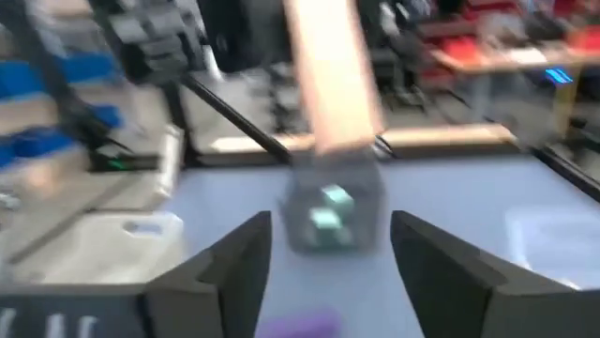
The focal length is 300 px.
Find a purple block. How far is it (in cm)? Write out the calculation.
Pixel: (315, 324)
Edges: (263, 323), (339, 323)
Size in pixels = 339 − 263 = 76 px
Physical size ≈ 7.9 cm
Distance = focal length × physical size ÷ size in pixels = 300 × 7.9 ÷ 76 = 31.2 cm
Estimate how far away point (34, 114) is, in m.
2.834
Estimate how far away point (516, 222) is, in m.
0.297
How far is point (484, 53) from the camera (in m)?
2.030
